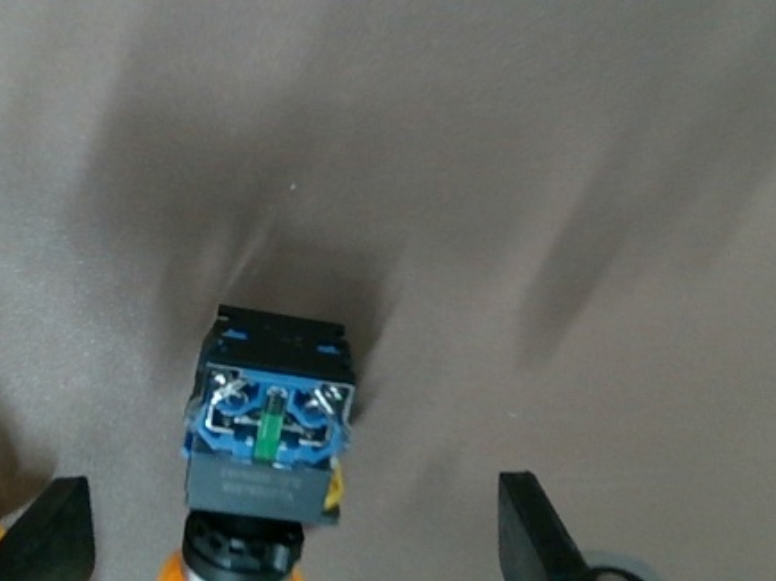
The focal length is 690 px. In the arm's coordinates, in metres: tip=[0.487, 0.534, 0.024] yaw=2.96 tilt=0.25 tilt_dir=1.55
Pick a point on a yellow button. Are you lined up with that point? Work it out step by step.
Yellow button: pixel (269, 474)
Going straight down, the gripper lands at: (296, 487)
Offset right in the picture ≈ -0.005 m
Offset up in the picture ≈ 0.007 m
Picture right, in the arm's axes = (cos(yaw), sin(yaw)) = (cos(2.96), sin(2.96)) = (-0.984, 0.181)
Picture up, in the arm's axes = (-sin(yaw), cos(yaw)) = (-0.181, -0.984)
Move = offset right × picture right + offset up × picture up = -0.005 × (-0.984, 0.181) + 0.007 × (-0.181, -0.984) = (0.004, -0.008) m
Goal = tip + move = (0.487, 0.534) + (0.004, -0.008) = (0.491, 0.526) m
Distance to move = √(0.004² + (-0.008)²) = 0.009 m
Lined up (within 0.02 m)? 0.009 < 0.02, so yes
